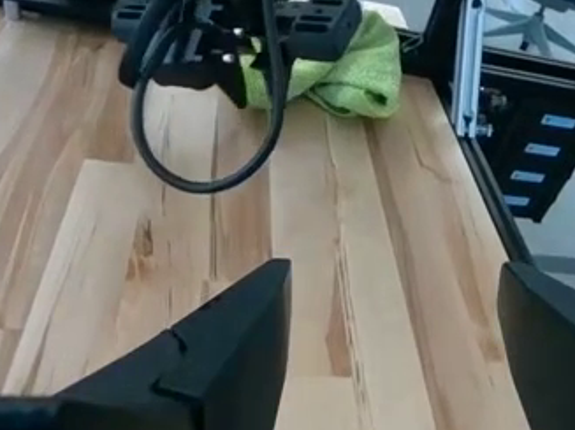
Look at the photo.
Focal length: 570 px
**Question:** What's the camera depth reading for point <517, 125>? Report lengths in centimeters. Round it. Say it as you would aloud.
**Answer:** sixty-two centimetres

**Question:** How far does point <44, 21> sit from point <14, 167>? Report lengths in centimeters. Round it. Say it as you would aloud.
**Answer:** twenty centimetres

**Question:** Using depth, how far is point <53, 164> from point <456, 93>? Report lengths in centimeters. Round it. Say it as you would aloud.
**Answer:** thirty-six centimetres

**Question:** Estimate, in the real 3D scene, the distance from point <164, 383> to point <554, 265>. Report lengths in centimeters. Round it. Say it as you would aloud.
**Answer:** one hundred seventy-two centimetres

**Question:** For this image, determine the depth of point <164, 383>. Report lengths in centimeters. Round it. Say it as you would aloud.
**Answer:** six centimetres

